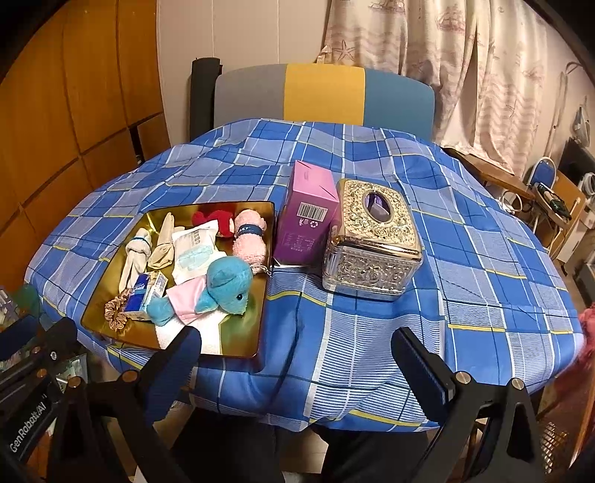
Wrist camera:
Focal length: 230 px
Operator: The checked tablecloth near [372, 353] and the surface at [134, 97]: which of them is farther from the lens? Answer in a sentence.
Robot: Measured from the camera, the farther of the checked tablecloth near [372, 353] and the surface at [134, 97] is the surface at [134, 97].
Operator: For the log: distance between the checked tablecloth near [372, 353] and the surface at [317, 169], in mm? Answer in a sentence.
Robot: Between the checked tablecloth near [372, 353] and the surface at [317, 169], the distance is 260 millimetres.
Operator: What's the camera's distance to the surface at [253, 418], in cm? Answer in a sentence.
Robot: From where the picture was taken, the surface at [253, 418] is about 21.6 centimetres away.
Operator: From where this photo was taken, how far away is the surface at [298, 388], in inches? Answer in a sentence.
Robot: The surface at [298, 388] lies at roughly 8.4 inches from the camera.
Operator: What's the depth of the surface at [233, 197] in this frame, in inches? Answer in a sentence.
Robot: The distance between the lens and the surface at [233, 197] is 19.4 inches.
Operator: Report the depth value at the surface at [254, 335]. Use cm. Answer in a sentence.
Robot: Along the camera's viewing axis, the surface at [254, 335] is 27.2 centimetres out.
